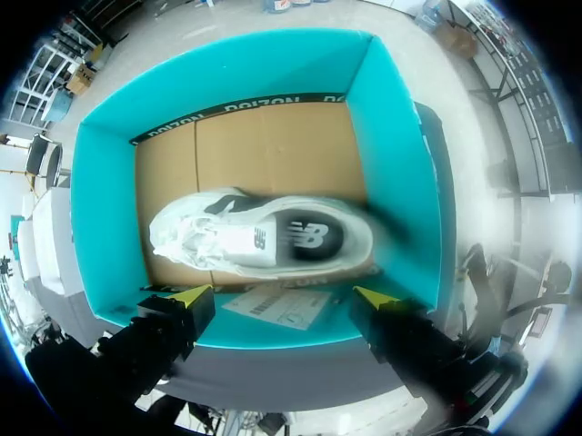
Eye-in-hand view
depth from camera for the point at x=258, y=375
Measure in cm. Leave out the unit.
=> 28.5
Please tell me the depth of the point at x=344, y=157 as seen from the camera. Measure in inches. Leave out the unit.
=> 10.5
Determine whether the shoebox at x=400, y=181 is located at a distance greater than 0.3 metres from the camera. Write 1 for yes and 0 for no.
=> 0
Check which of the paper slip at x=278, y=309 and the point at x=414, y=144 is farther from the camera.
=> paper slip at x=278, y=309
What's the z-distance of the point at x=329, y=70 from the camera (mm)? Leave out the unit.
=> 185
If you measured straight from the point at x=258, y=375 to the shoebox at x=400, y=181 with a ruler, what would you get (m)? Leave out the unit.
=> 0.406
